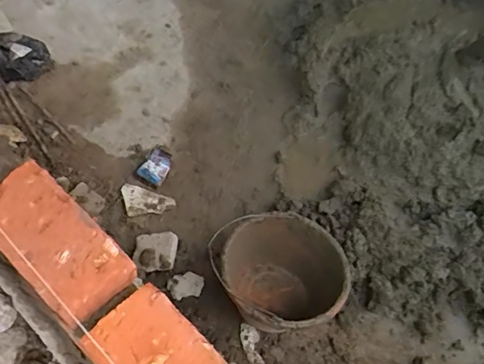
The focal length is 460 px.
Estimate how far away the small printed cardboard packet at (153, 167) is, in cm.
116.2
